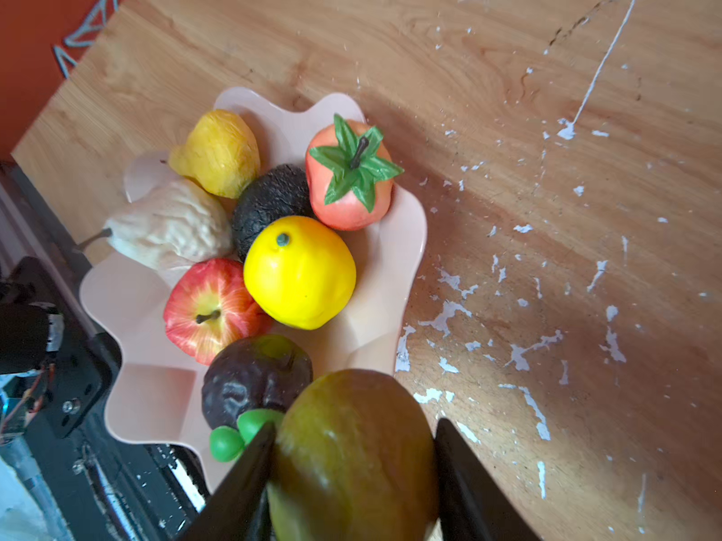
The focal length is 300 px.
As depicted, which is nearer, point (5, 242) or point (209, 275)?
point (209, 275)

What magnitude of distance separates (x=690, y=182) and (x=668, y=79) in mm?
74

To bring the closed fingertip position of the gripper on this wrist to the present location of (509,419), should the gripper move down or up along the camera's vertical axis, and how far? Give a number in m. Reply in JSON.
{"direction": "down", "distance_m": 0.044}

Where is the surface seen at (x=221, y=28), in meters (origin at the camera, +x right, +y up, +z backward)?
(-0.162, 0.264, -0.342)

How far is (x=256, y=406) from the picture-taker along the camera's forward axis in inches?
6.08

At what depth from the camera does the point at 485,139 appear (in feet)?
0.788

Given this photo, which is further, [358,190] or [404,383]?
[404,383]

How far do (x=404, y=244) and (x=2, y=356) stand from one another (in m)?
0.369

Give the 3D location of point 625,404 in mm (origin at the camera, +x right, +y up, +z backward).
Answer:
(161, -76, -190)

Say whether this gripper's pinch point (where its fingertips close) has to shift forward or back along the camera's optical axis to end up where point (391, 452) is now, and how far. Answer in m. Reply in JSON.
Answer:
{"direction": "back", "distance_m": 0.020}

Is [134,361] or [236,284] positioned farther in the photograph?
[134,361]

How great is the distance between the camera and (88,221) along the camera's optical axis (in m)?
0.342

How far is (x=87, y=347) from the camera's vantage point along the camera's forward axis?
30.2cm

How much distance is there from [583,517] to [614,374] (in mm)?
81

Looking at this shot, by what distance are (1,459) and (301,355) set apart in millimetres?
366

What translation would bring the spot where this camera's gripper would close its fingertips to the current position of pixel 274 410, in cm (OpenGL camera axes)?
(-4.2, -1.9, -5.9)

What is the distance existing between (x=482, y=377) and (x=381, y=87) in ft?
0.794

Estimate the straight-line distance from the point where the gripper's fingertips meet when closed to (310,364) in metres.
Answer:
0.097

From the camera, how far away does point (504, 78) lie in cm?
24.5

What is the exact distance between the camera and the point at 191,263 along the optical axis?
21.6 centimetres

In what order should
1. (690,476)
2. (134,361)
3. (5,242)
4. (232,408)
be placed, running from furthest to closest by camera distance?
(5,242) → (134,361) → (690,476) → (232,408)

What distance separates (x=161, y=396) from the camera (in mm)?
219

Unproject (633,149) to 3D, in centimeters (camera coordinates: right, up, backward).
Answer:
(19.0, 7.9, -21.2)

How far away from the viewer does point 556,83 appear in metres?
0.233

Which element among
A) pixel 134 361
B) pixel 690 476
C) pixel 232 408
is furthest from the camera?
pixel 134 361

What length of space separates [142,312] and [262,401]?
15.5cm

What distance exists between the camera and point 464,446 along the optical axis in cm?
8.1
